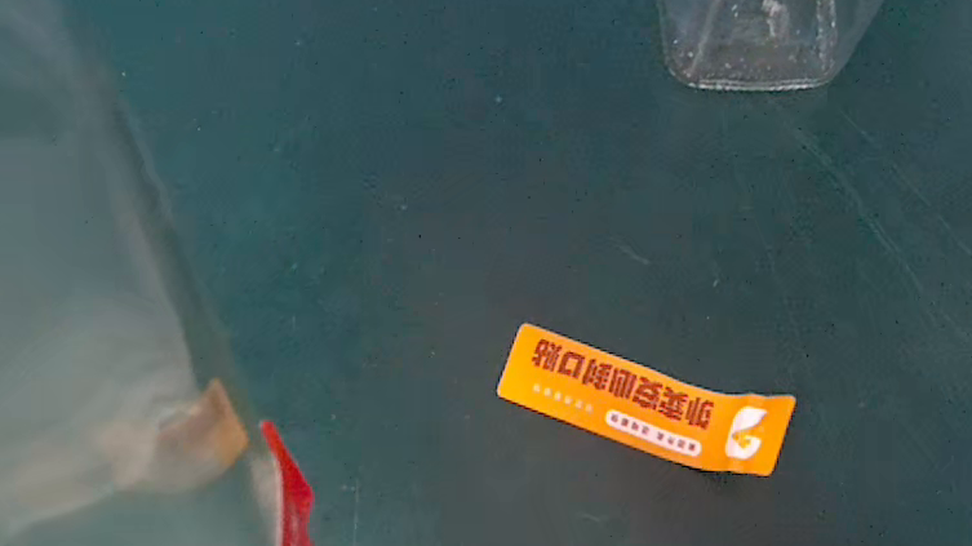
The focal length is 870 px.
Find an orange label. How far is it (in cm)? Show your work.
Position in the image: (722, 433)
Endpoints: (505, 366), (781, 443)
Size in pixels = √((781 - 505)² + (443 - 366)²) = 287 px
Physical size ≈ 7.5 cm
Depth = focal length · physical size / size in pixels = 870 · 7.5 / 287 = 22.7 cm
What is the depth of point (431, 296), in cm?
25.0
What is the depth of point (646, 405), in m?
0.240
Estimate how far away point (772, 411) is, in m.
0.223
